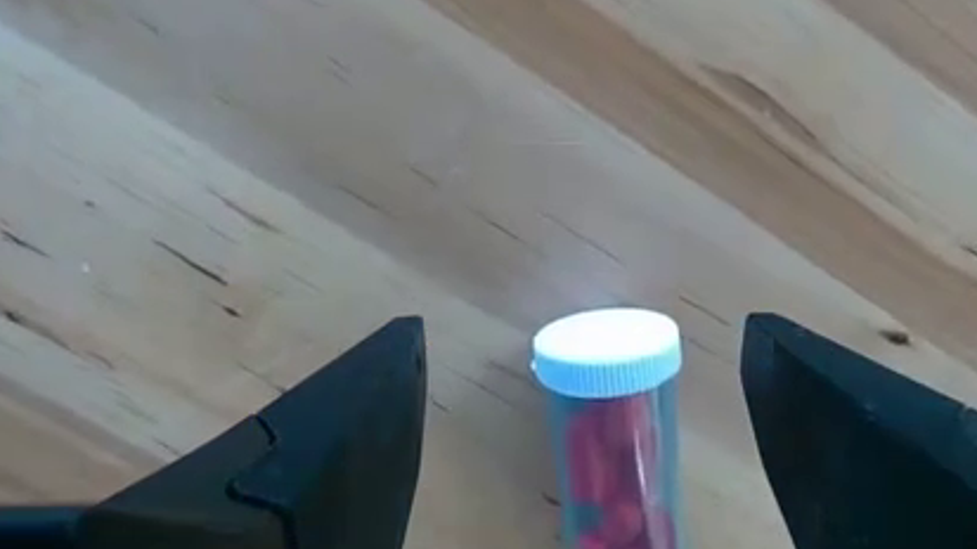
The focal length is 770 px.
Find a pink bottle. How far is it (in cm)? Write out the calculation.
Location: (606, 474)
Opposite edges: (557, 475), (678, 472)
Span in the image = sqrt((678 - 557)^2 + (475 - 472)^2) = 121 px
True span ≈ 2.1 cm
Distance = focal length * true span / span in the image = 770 * 2.1 / 121 = 13.4 cm
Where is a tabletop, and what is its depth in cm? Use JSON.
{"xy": [460, 48], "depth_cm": 14.4}
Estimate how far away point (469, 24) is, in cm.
14.3
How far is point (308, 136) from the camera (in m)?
0.142
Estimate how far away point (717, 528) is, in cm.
16.5
